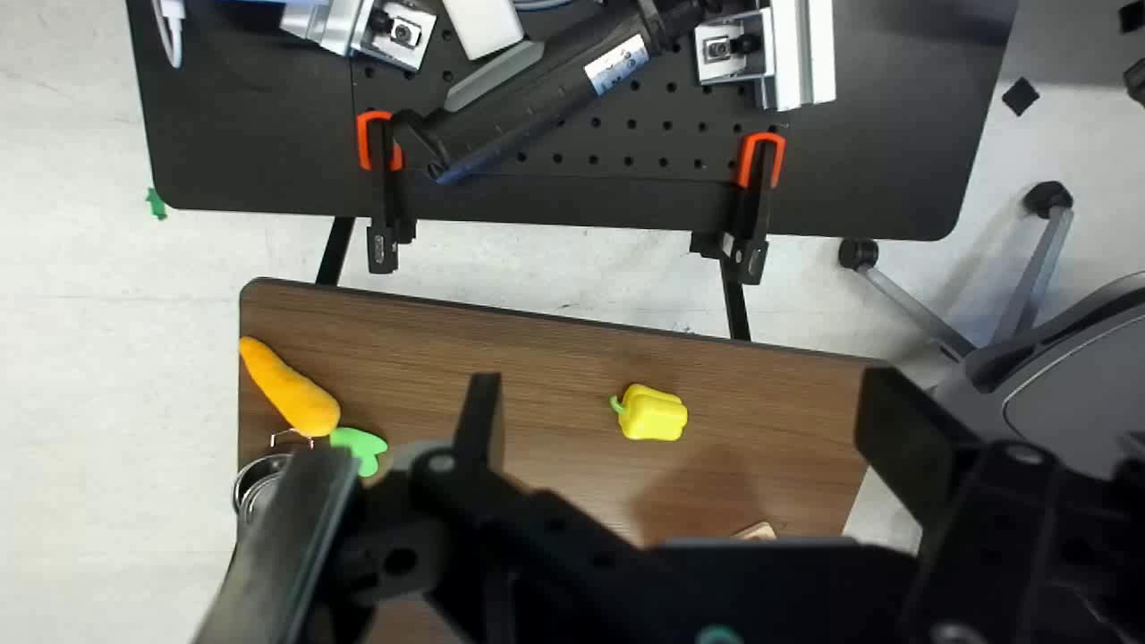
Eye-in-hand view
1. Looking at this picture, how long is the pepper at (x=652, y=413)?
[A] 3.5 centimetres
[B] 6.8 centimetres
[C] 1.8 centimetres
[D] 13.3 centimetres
[B]
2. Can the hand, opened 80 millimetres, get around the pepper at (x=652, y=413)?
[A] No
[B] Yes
[B]
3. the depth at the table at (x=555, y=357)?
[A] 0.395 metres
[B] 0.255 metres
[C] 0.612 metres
[C]
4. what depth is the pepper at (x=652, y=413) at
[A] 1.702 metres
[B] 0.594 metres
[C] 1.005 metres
[B]
